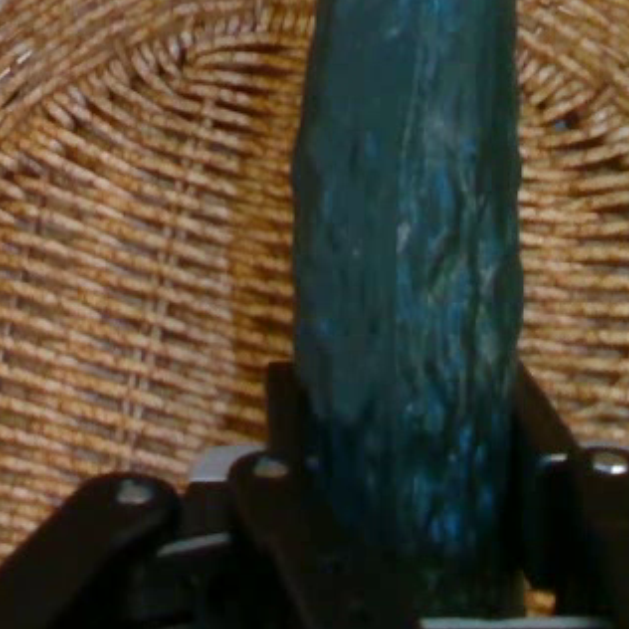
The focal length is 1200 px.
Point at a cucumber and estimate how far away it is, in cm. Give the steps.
Pixel: (413, 206)
Endpoints: (293, 181), (519, 179)
Size in the image = √((519 - 293)² + (181 - 179)²) = 226 px
Actual size ≈ 2.9 cm
Depth = focal length × actual size / size in the image = 1200 × 2.9 / 226 = 15.4 cm
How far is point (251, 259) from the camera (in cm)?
23.7
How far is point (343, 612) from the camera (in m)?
0.10
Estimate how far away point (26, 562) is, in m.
0.12
